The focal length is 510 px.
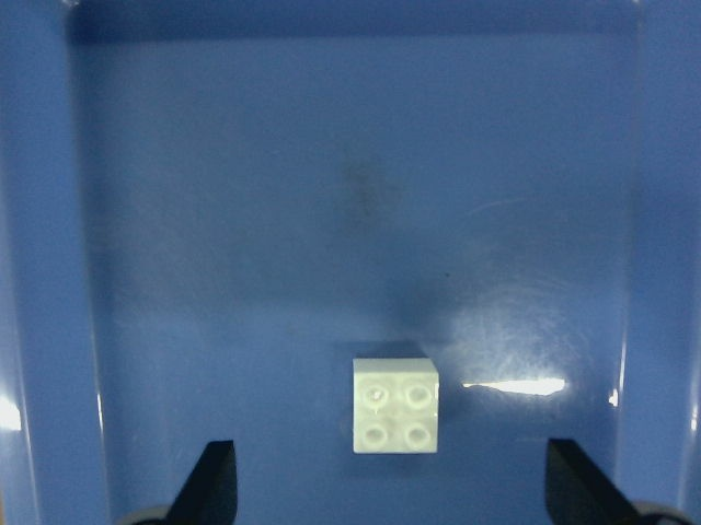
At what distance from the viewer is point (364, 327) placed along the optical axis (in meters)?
0.22

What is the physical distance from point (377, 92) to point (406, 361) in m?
0.11

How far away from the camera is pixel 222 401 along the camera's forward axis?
0.22 meters

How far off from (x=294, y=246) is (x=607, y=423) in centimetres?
15.7

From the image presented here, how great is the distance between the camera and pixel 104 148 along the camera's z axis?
0.20 metres

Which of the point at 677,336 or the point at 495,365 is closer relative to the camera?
the point at 677,336

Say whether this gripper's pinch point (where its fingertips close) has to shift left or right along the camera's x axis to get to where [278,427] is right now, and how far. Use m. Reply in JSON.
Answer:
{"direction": "left", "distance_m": 0.045}

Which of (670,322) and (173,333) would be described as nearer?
(670,322)

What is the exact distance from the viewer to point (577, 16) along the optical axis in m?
0.20

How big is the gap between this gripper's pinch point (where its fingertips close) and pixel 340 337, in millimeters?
65

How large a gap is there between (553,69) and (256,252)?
0.14 m

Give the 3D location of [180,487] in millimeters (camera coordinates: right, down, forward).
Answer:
(-77, 99, 226)

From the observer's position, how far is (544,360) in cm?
22.0

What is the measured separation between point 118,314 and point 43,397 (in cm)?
4.2

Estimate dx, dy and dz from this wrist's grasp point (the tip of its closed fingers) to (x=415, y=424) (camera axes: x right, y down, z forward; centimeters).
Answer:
(1.2, 0.6, 4.0)

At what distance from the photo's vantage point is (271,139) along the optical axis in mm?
206

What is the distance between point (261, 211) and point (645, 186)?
153 mm

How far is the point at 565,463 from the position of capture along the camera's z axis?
0.13 meters

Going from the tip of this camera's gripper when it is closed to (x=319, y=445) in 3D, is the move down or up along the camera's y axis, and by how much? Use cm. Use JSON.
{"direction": "down", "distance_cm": 2.3}

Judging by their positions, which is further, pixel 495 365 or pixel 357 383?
pixel 495 365

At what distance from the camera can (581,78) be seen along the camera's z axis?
0.667 ft

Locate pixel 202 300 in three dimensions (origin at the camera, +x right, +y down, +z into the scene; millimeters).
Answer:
(-64, 15, 214)

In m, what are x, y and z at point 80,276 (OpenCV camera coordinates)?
(-0.110, 0.005, 0.205)

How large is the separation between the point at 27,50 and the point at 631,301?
252 millimetres

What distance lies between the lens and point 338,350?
218mm
